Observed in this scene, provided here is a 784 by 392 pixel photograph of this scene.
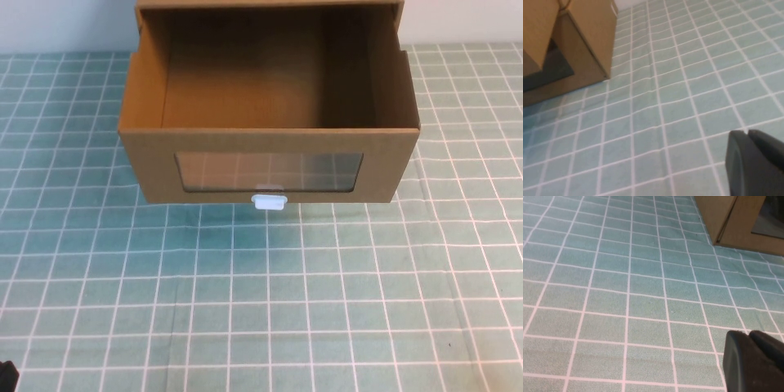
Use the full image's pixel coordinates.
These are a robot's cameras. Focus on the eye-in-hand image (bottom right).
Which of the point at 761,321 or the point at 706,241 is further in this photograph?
the point at 706,241

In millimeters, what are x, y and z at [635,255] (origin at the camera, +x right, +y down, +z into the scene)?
(-28, -61, 369)

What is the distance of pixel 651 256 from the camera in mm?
376

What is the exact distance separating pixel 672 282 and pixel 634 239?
113mm

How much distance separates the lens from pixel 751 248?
0.449m

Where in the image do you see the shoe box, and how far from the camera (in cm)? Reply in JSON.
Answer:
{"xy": [727, 217], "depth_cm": 40.4}

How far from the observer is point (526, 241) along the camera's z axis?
0.341 metres

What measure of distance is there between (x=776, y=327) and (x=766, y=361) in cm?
25.6

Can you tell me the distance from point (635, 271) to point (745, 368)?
0.270m

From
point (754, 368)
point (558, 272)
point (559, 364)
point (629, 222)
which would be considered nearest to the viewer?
point (754, 368)

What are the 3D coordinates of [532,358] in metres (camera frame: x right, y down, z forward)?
(-0.106, 0.054, 0.219)

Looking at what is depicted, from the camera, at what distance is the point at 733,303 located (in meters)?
0.332

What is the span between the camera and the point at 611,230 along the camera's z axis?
1.343 ft

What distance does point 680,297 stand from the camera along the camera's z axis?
319 millimetres

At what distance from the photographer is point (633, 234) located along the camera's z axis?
1.355 feet

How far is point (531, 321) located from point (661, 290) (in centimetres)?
15.4

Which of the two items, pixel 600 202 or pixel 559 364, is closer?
pixel 559 364

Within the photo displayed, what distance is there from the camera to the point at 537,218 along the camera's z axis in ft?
1.281
